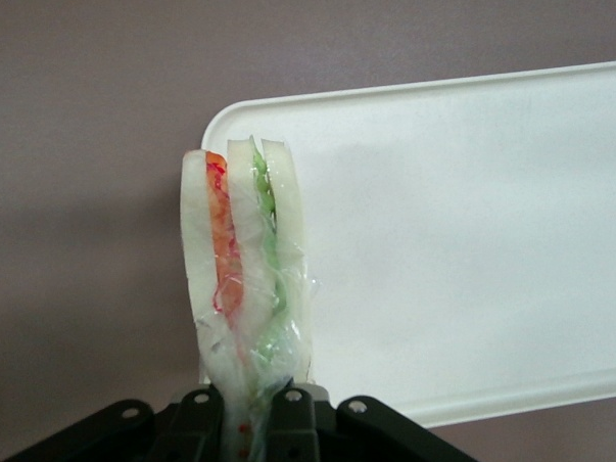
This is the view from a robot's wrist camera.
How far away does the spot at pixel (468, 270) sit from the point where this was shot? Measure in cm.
31.0 cm
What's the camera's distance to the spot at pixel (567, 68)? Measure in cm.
28.6 cm
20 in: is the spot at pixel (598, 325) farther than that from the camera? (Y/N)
N
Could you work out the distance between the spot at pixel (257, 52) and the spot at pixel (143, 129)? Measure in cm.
9.3 cm
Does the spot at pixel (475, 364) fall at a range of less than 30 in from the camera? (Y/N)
Y
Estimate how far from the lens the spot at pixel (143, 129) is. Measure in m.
0.270 m
